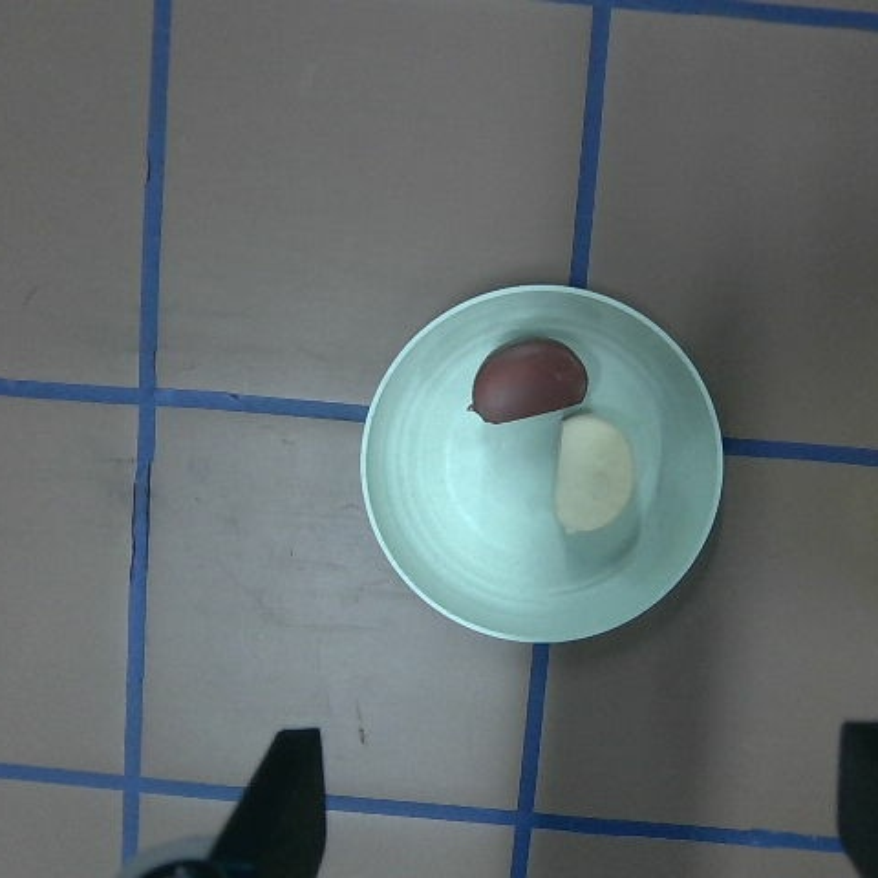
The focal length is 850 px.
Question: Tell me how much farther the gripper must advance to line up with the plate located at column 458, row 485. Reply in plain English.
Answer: The along-axis distance from the fingertips to the plate located at column 458, row 485 works out to 0.334 metres.

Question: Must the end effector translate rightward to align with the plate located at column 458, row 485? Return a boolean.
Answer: false

